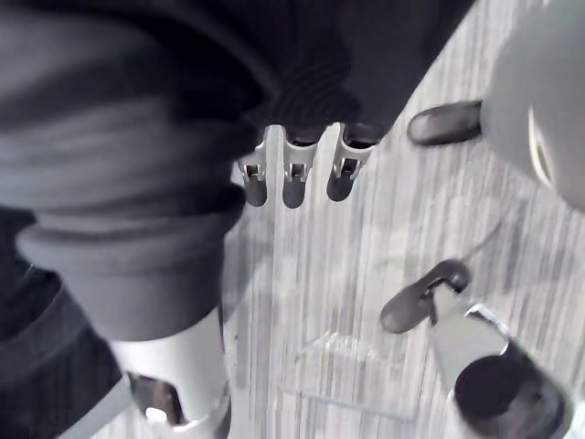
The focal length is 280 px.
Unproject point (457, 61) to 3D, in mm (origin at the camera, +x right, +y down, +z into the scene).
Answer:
(321, -318, 512)

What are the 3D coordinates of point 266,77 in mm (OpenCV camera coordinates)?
(-4, -34, 61)

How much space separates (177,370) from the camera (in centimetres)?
7.4

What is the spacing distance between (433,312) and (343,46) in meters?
0.50

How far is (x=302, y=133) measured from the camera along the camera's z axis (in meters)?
0.12

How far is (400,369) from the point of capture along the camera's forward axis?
60.3 cm

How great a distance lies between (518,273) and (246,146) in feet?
2.16

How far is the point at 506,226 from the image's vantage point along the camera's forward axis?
526 millimetres

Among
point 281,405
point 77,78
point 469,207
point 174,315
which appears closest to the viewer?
point 77,78

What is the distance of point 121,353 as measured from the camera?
7.5 centimetres

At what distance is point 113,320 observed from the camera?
0.07 m

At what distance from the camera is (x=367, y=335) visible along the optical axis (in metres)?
0.61

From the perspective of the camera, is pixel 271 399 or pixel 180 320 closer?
pixel 180 320

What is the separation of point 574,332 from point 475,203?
308 millimetres

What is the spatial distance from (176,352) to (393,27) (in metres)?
0.09

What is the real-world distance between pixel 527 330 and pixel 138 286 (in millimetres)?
716

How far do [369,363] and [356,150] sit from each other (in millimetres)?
614

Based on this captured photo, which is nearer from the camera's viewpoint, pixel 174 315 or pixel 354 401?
pixel 174 315

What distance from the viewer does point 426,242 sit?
563 mm

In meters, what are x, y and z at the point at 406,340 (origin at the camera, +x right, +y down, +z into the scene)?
(0.259, 0.232, 0.593)

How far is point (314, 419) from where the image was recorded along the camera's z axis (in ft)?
2.20

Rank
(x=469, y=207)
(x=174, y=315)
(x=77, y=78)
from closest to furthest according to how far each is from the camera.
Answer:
(x=77, y=78) → (x=174, y=315) → (x=469, y=207)

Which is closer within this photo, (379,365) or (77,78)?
(77,78)
